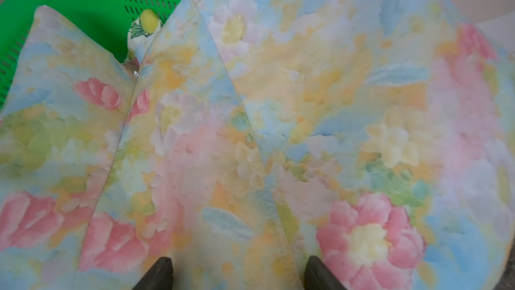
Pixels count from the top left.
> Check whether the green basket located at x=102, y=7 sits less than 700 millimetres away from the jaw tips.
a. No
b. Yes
b
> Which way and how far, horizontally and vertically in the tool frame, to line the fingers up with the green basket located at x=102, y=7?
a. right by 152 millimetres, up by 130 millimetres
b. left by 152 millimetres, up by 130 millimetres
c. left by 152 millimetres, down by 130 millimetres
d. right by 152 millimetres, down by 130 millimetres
b
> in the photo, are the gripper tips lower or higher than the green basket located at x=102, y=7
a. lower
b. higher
a
